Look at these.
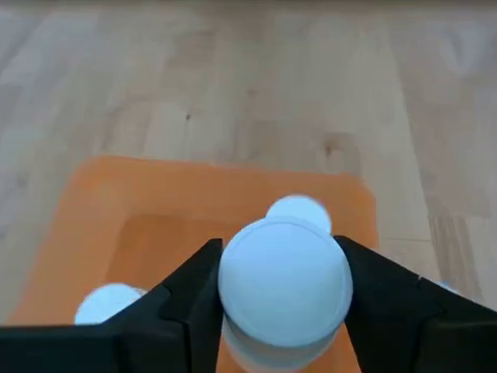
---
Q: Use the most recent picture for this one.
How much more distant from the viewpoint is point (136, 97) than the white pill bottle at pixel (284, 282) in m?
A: Approximately 0.240 m.
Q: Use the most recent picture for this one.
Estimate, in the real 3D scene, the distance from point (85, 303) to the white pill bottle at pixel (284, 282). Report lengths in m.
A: I'd say 0.124 m.
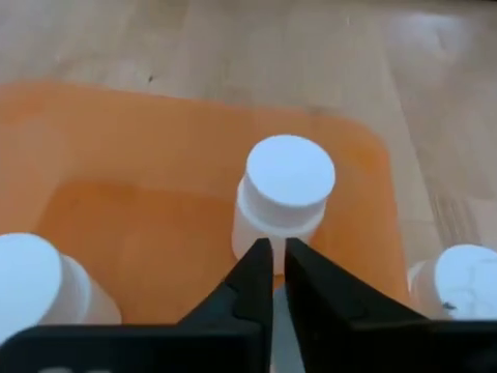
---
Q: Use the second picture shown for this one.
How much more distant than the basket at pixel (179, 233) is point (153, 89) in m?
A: Roughly 0.067 m farther from the camera.
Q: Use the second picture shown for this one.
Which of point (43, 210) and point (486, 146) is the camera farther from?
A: I'd go with point (486, 146).
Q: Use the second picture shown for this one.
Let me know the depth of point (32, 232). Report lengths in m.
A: Close to 0.183 m.
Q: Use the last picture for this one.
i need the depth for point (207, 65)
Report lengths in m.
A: It's about 0.278 m away.
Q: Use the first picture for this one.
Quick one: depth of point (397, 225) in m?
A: Its depth is about 0.254 m.
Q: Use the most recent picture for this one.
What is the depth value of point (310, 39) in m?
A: Looks like 0.311 m.
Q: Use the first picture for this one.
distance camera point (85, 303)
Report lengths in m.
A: Approximately 0.164 m.
